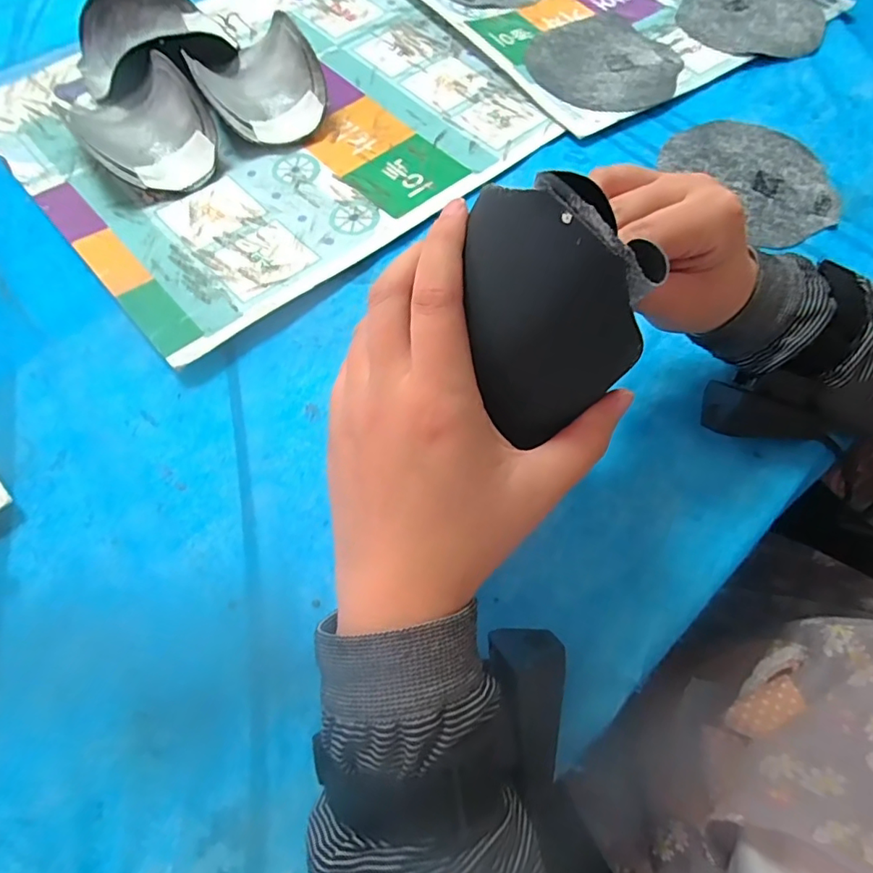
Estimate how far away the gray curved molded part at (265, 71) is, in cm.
45.9
